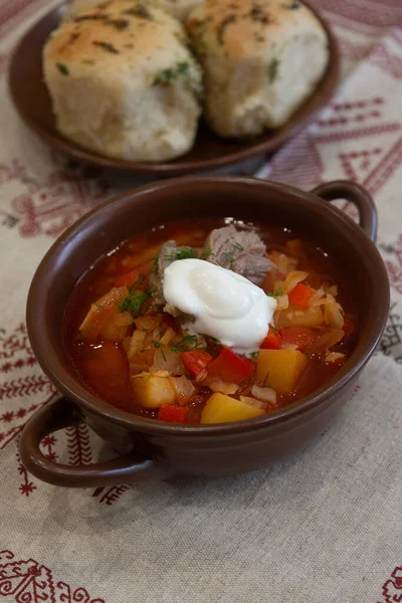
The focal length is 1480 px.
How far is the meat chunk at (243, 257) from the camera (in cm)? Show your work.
Edges: (208, 235), (273, 267)
Actual size ≈ 2.9 cm
Apparent size = √((273 - 208)² + (267 - 235)²) = 72 px
Distance = focal length · actual size / apparent size = 1480 · 2.9 / 72 = 59.6 cm
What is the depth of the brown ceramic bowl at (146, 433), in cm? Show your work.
Edges: (25, 320), (387, 320)
Actual size ≈ 13.7 cm
Apparent size = 387 - 25 = 362 px
Distance = focal length · actual size / apparent size = 1480 · 13.7 / 362 = 56.0 cm
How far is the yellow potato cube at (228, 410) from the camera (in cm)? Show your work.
Edges: (202, 410), (264, 410)
Actual size ≈ 2.3 cm
Apparent size = 264 - 202 = 62 px
Distance = focal length · actual size / apparent size = 1480 · 2.3 / 62 = 54.9 cm
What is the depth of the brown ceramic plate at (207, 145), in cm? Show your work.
Edges: (8, 87), (337, 85)
Actual size ≈ 15.7 cm
Apparent size = √((337 - 8)² + (87 - 85)²) = 329 px
Distance = focal length · actual size / apparent size = 1480 · 15.7 / 329 = 70.6 cm
